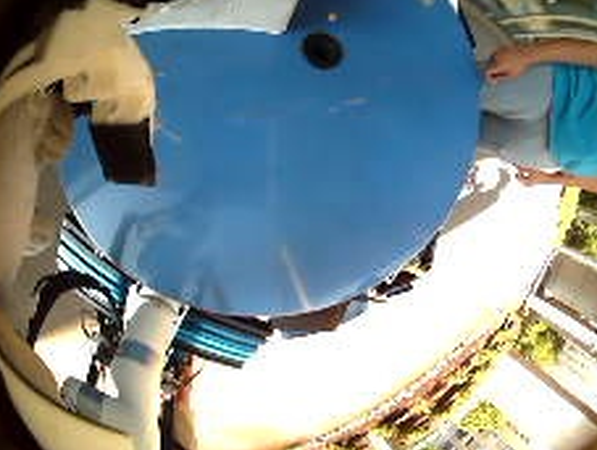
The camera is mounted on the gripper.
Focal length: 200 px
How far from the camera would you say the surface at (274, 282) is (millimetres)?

Maybe 398 mm.

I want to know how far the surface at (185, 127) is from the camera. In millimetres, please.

Roughly 268 mm from the viewpoint.

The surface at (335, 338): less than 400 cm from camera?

Yes

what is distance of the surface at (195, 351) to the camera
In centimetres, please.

45.7 cm or so.

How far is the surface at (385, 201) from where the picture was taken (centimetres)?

It's 40.1 cm away.

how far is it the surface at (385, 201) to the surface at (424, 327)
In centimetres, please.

It's about 323.6 cm.

